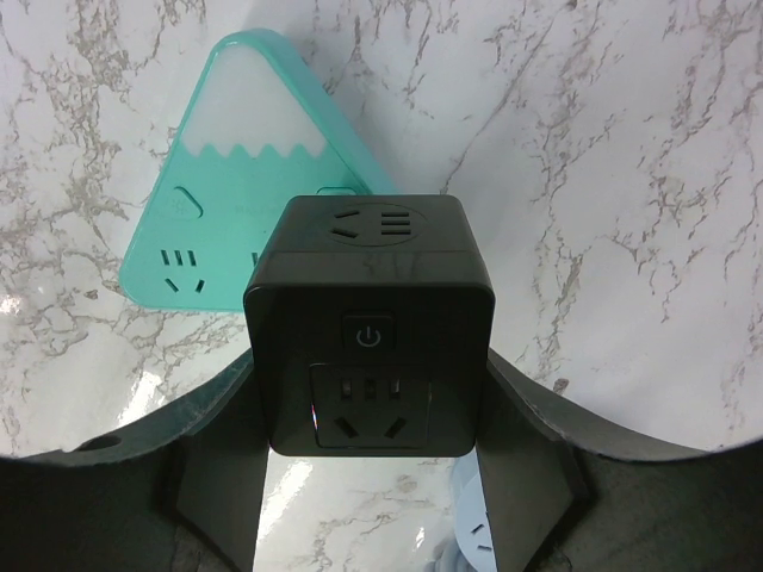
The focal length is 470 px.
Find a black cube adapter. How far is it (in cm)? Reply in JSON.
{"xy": [370, 300], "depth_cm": 10.5}
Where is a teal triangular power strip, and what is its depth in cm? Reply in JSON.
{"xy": [264, 137], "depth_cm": 17.8}
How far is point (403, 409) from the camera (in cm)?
12.2
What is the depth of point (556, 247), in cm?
22.3
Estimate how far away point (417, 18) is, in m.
0.197
